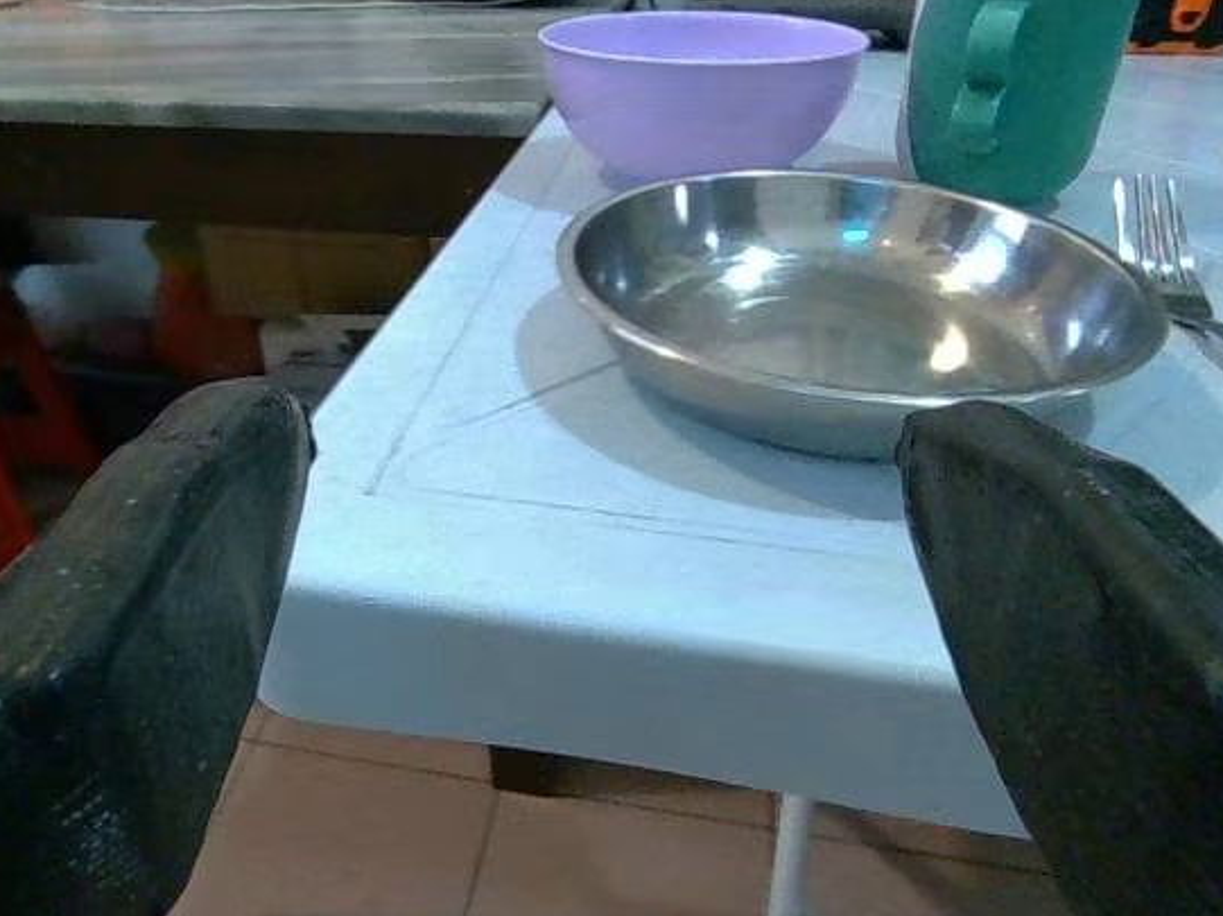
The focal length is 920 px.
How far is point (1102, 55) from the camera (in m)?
0.336
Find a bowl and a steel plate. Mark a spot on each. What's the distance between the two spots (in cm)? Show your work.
Bowl: at (699, 82), depth ~ 34.3 cm
Steel plate: at (857, 301), depth ~ 29.1 cm
Difference across the image ~ 9.6 cm
Depth difference = 34.3 - 29.1 = 5.2 cm
Total distance = sqrt(difference across the image**2 + depth difference**2) = sqrt(9.6**2 + 5.2**2) = 10.9 cm
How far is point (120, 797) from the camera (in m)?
0.061
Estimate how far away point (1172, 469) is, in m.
0.222
